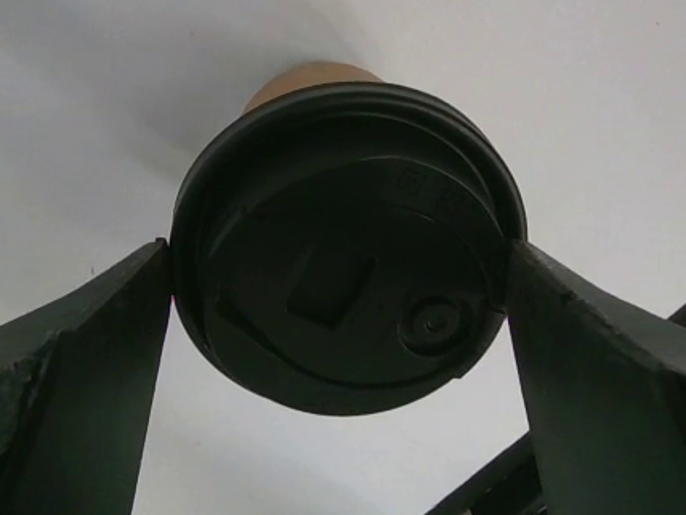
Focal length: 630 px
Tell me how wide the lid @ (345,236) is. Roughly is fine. The lid @ (345,236): about 3 inches.
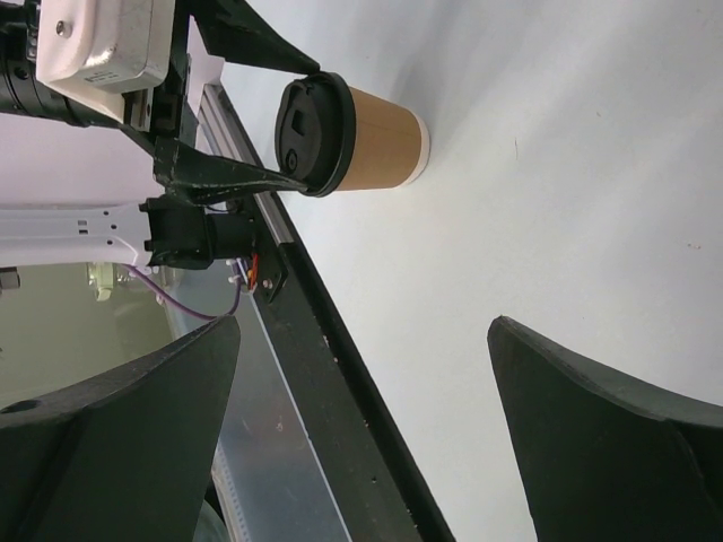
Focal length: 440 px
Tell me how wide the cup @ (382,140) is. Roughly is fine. The cup @ (382,140): about 3 inches.
